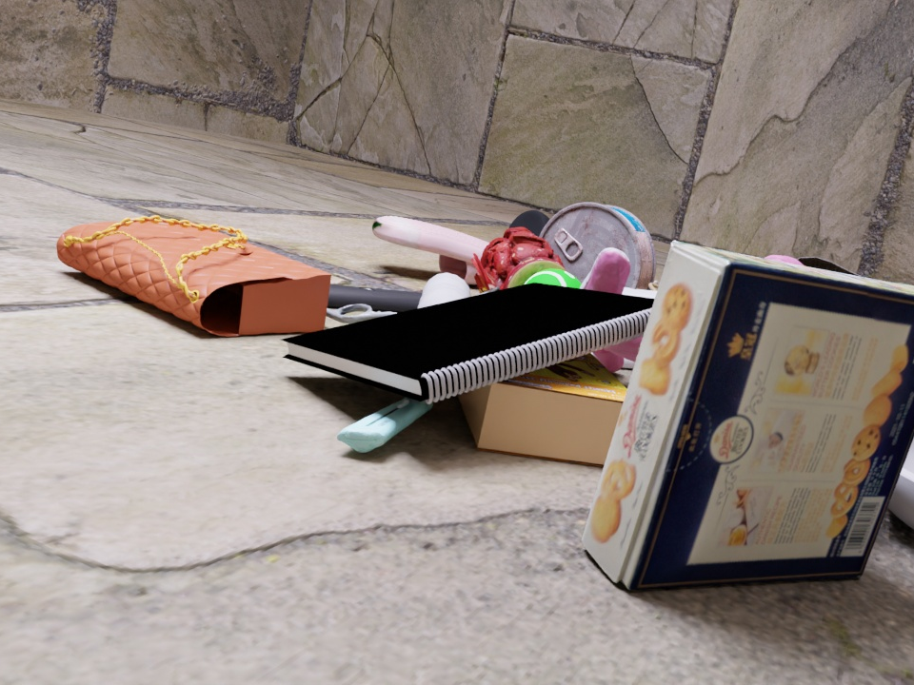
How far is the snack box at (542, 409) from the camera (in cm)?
54.7
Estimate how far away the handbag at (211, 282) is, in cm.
64.1
